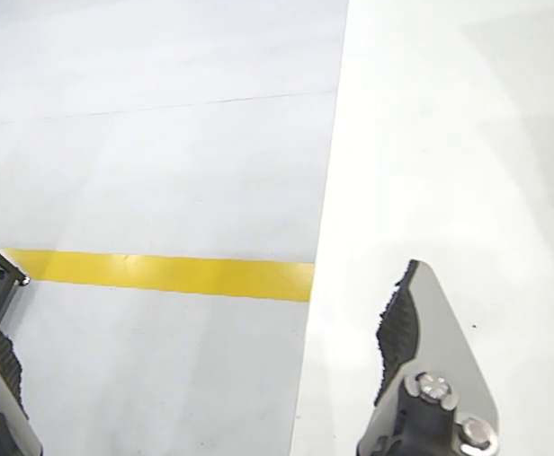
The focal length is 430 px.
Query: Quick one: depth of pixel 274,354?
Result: 35.4 in
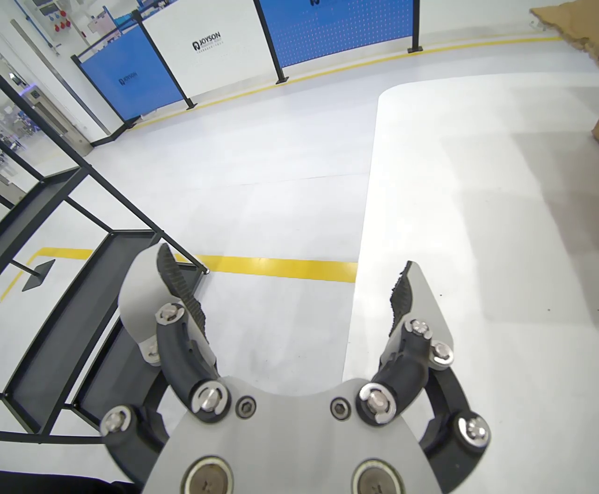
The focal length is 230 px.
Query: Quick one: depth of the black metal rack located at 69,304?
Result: 32.7 in
